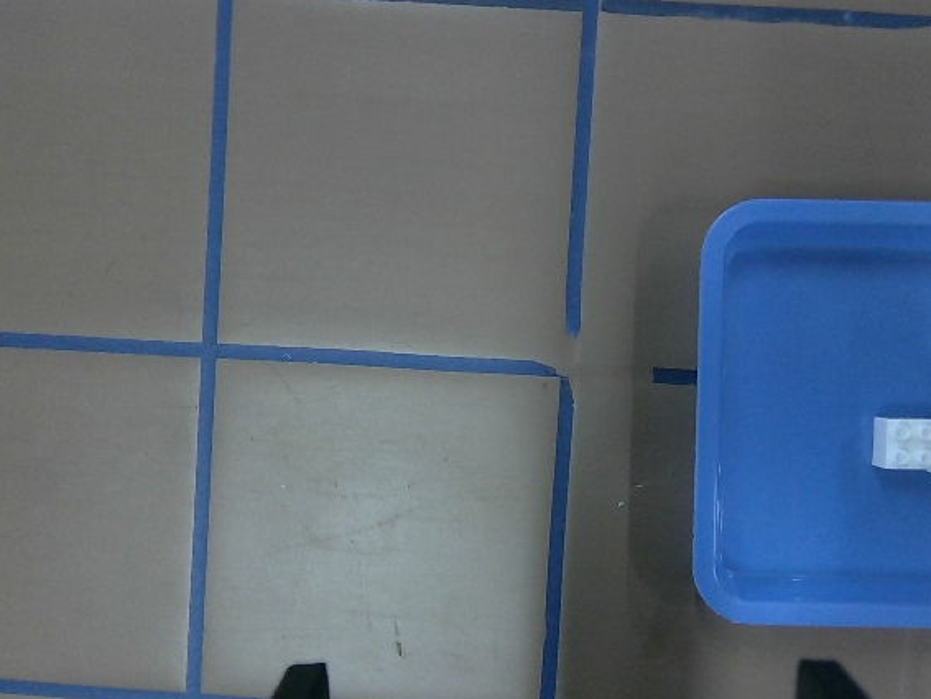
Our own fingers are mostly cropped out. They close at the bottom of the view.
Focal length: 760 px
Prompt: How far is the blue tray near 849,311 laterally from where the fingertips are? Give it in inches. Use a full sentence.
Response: Laterally, the blue tray near 849,311 lies away from the gripper tips by 8.3 inches right.

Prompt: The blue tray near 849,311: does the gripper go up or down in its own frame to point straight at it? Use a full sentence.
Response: For pointing at the blue tray near 849,311, the required vertical shift in the end effector's frame is up.

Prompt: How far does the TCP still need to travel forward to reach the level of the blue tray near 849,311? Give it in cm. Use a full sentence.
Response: Projected onto the approach axis, the distance from the fingertips to the blue tray near 849,311 comes to 35.5 centimetres.

